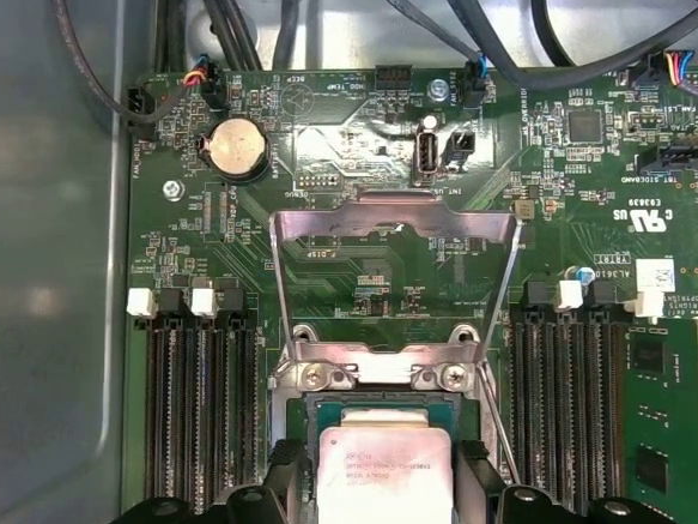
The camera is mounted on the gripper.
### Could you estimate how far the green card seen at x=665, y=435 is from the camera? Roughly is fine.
Seen from the camera, the green card seen at x=665, y=435 lies at a depth of 13 cm.

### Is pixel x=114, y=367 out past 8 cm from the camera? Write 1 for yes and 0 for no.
1

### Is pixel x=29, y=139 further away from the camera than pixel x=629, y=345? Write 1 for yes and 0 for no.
0

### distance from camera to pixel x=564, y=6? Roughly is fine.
Pixel x=564, y=6 lies at roughly 19 cm from the camera.

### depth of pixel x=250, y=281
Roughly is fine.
As far as I can tell, pixel x=250, y=281 is 17 cm from the camera.

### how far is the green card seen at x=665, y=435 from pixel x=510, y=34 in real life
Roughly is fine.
Between pixel x=510, y=34 and the green card seen at x=665, y=435, the distance is 15 cm.

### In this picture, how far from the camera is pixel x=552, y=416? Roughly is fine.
The z-distance from the camera to pixel x=552, y=416 is 16 cm.

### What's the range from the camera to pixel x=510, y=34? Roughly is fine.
Seen from the camera, pixel x=510, y=34 lies at a depth of 19 cm.

